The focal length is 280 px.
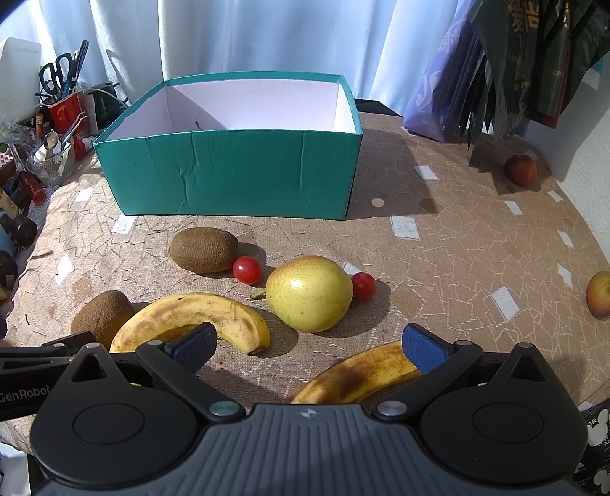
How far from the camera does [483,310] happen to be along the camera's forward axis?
259mm

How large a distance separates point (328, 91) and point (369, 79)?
0.900 feet

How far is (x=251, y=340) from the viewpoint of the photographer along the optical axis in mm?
203

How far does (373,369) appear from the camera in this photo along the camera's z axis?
190 millimetres

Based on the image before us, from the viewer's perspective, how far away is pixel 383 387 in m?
0.19

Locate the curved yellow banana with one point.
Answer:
(190, 318)

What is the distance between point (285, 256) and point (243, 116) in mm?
275

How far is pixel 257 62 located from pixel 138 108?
0.32m

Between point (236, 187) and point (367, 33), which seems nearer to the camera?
point (236, 187)

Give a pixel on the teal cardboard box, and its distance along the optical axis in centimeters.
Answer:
[231,171], 26.6 centimeters

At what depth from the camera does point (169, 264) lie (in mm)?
271

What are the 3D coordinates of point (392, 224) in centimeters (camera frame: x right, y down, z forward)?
(9.9, -4.2, 32.6)

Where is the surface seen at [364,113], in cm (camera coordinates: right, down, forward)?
(11.3, -30.3, 52.2)

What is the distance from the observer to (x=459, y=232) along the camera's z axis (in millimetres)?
330

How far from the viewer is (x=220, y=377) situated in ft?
0.67

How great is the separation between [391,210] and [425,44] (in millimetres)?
460

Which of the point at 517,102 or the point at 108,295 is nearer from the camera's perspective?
the point at 108,295

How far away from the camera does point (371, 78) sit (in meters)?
0.56

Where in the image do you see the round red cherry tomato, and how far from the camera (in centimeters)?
(246, 270), 24.9 centimeters

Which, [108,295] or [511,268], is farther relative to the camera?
[511,268]
